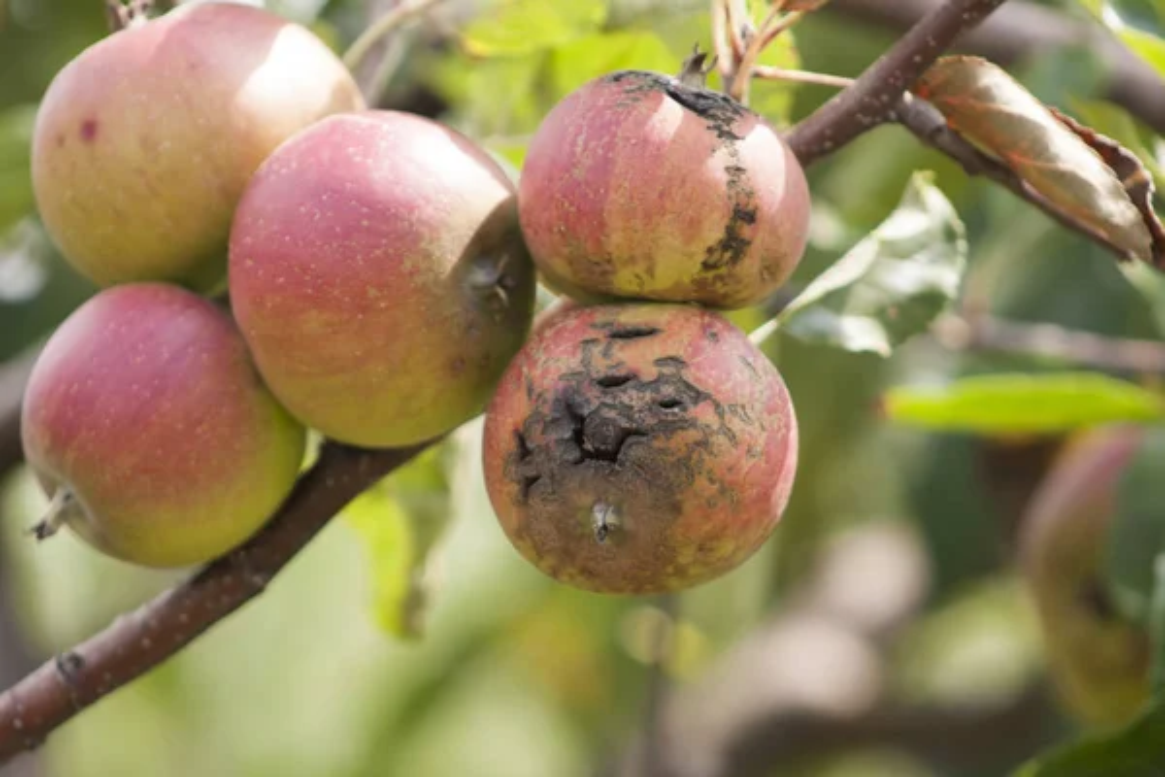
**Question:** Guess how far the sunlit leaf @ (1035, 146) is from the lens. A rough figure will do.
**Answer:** Seen from the camera, the sunlit leaf @ (1035, 146) lies at a depth of 48 cm.

